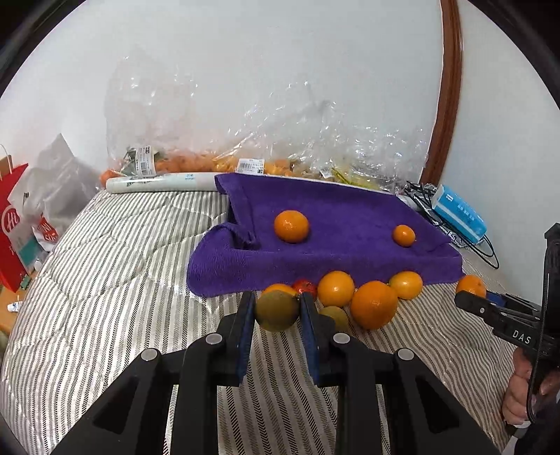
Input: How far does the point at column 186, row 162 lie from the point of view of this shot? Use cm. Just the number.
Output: 37.7
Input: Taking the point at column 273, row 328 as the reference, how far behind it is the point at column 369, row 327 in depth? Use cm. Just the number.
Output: 5.0
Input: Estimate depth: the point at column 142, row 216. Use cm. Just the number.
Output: 26.8
